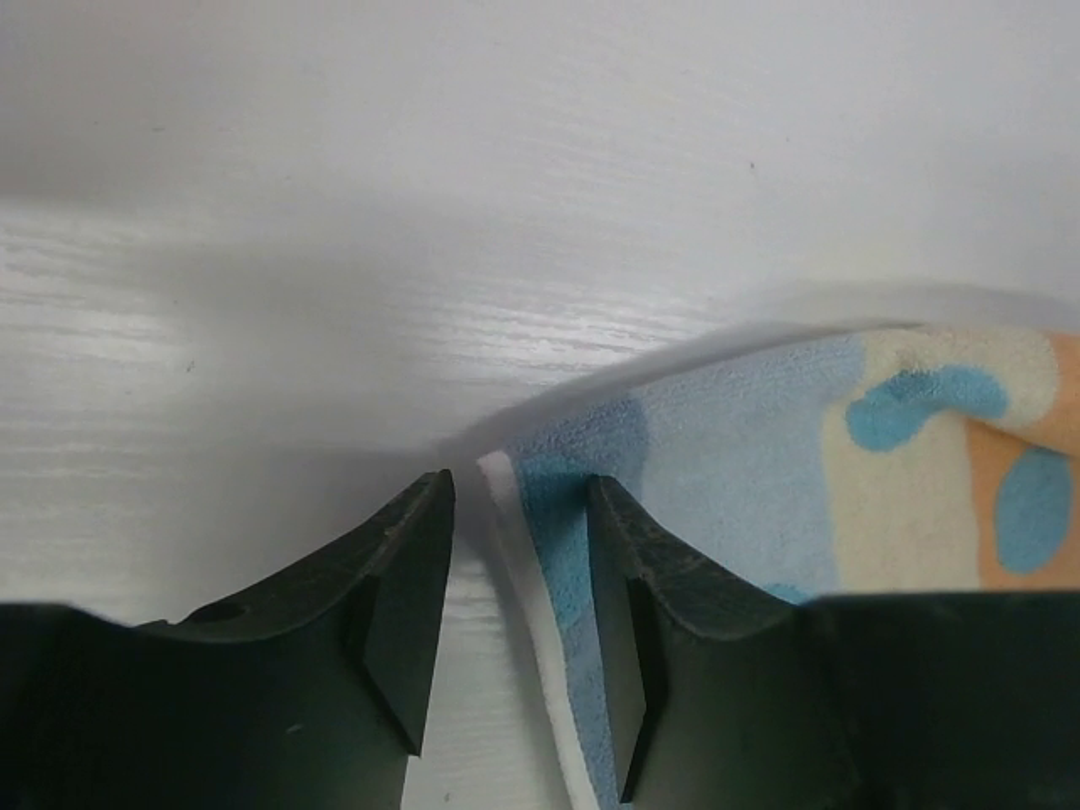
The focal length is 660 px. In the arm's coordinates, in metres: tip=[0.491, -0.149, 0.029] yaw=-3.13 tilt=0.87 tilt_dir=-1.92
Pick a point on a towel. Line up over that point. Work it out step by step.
Towel: at (890, 459)
Going straight down, the gripper lands at: (516, 484)
Error right in the picture ≈ 0.117 m
Error up in the picture ≈ -0.003 m
Picture right, in the arm's axes = (cos(yaw), sin(yaw)) = (cos(-3.13), sin(-3.13)) = (-1.000, -0.012)
Picture up, in the arm's axes = (-sin(yaw), cos(yaw)) = (0.012, -1.000)
Move = error right × picture right + error up × picture up = 0.117 × (-1.000, -0.012) + (-0.003) × (0.012, -1.000) = (-0.117, 0.002) m
Goal = tip + move = (0.491, -0.149) + (-0.117, 0.002) = (0.374, -0.147) m
Distance to move = √((-0.117)² + 0.002²) = 0.117 m
Lined up already (within 0.02 m)? 0.117 ≥ 0.02, so no
